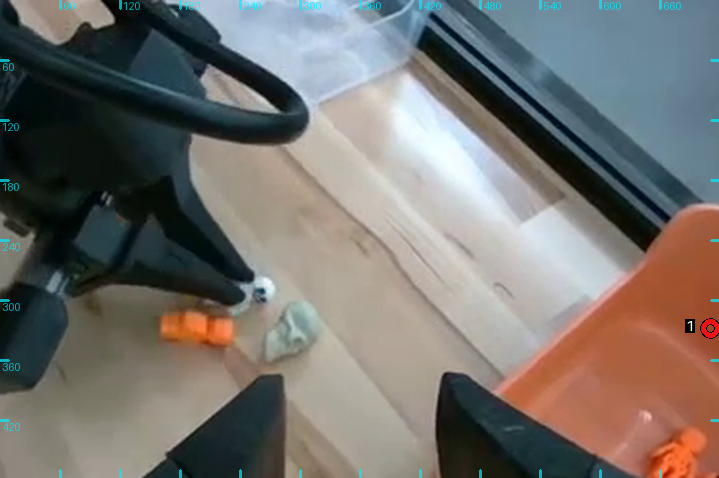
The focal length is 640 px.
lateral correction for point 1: right by 18.7cm
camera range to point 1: 31.4cm
